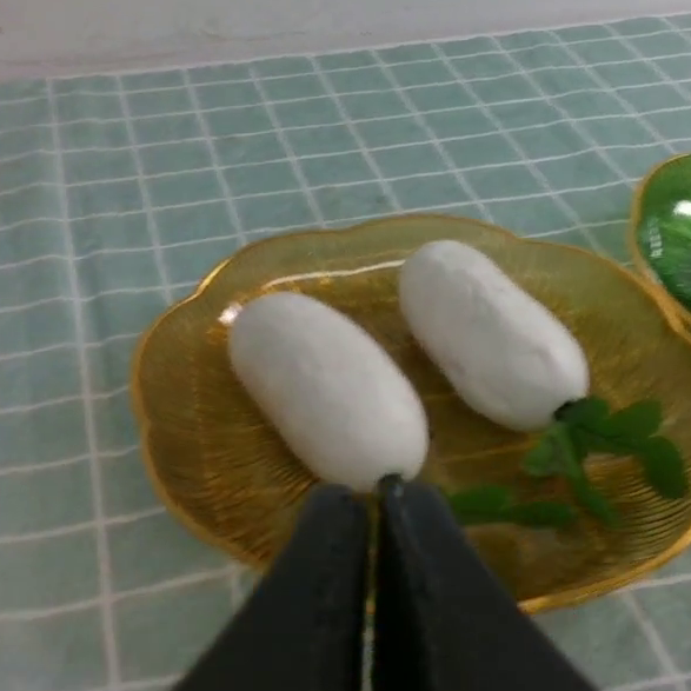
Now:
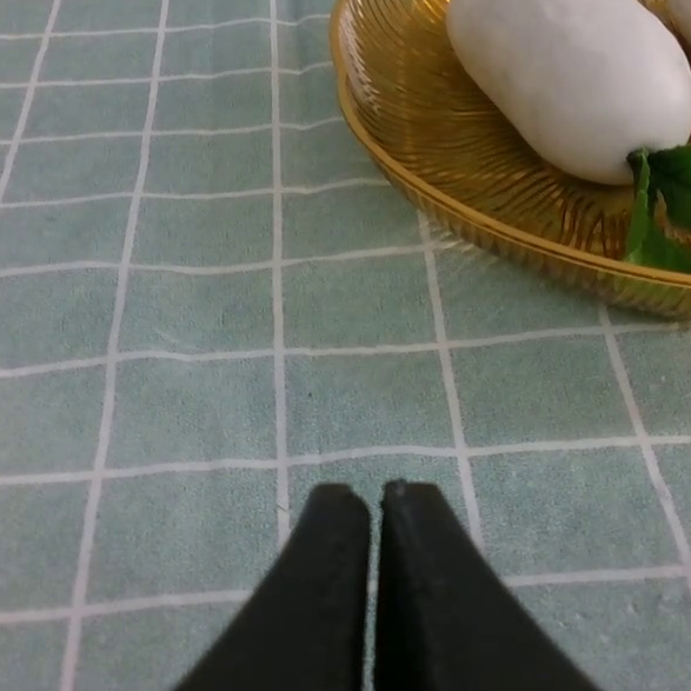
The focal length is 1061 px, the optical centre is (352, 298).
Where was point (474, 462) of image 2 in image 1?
out of view
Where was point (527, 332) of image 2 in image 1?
hidden
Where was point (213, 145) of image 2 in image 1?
[40, 482]
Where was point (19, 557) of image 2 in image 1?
out of view
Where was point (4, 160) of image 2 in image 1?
out of view
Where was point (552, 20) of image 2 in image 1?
[311, 372]
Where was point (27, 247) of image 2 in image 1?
out of view
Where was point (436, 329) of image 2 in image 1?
hidden
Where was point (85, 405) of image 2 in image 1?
out of view
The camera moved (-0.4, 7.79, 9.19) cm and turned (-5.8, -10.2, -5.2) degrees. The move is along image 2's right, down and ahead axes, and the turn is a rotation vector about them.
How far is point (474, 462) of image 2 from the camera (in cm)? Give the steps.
Same point in image 1: out of view, so can't triangulate
Depth by eye ≈ 27.3 cm
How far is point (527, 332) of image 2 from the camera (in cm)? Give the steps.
Same point in image 1: hidden, so can't triangulate
Depth by eye ≈ 30.8 cm
